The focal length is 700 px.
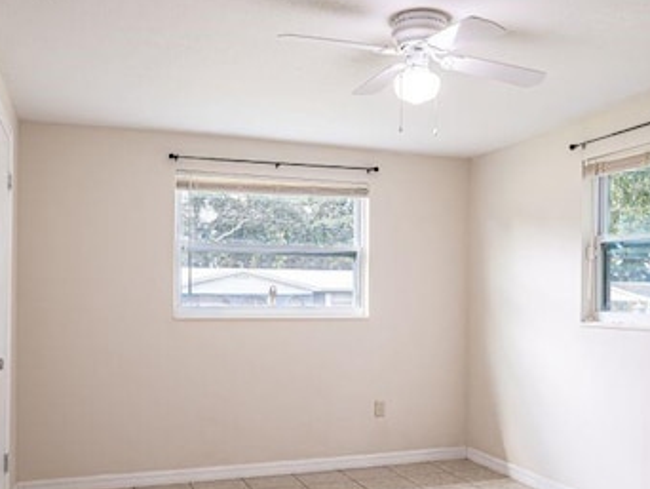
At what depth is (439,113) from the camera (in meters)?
4.12

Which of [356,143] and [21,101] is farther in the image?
[356,143]

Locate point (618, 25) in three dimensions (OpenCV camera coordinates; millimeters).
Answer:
(1165, -861, 2822)

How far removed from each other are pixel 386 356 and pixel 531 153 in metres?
1.74

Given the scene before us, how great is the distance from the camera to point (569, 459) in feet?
13.7

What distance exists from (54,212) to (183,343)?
1151 millimetres

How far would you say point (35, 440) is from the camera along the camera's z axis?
168 inches

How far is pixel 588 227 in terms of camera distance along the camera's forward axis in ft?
13.6

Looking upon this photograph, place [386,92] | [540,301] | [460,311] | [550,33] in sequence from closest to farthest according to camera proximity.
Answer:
[550,33] < [386,92] < [540,301] < [460,311]

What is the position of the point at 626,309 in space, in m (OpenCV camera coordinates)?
(1.72, 0.37, 3.94)

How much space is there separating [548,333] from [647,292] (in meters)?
0.78

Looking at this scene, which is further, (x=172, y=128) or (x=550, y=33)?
(x=172, y=128)

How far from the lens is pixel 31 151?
439 cm

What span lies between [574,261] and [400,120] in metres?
1.35

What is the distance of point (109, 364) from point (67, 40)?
7.06 ft

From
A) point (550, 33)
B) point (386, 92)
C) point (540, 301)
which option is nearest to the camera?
point (550, 33)

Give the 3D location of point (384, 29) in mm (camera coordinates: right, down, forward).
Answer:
(241, -854, 2864)

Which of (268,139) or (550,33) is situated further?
(268,139)

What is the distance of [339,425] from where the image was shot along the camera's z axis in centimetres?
491

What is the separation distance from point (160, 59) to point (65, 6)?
593mm

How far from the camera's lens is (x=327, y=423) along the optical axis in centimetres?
488

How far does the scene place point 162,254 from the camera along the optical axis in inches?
181

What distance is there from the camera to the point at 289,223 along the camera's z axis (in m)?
4.97
